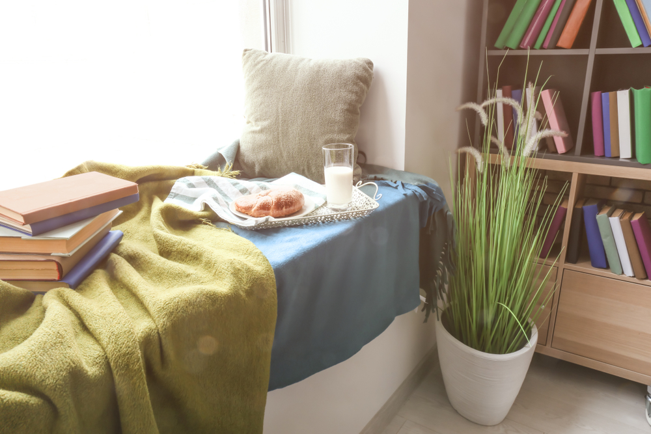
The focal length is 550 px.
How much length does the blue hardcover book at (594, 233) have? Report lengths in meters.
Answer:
Looks like 0.22 m.
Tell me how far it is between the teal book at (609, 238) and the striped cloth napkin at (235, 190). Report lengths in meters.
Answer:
approx 1.15 m
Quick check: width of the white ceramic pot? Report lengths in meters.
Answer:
Roughly 0.25 m.
